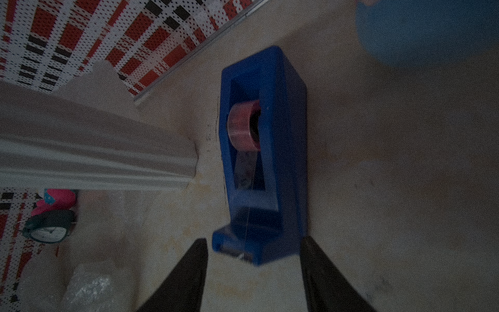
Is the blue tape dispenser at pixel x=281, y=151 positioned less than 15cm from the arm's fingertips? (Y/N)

Y

